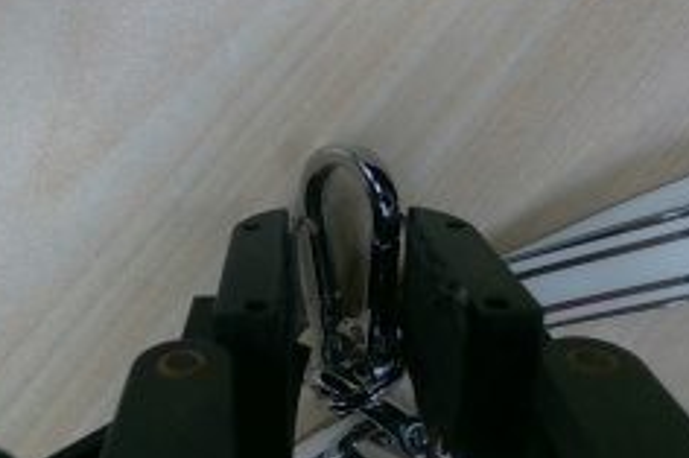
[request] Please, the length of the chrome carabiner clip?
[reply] 4.0 centimetres
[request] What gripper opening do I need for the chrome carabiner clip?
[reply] 1.2 centimetres
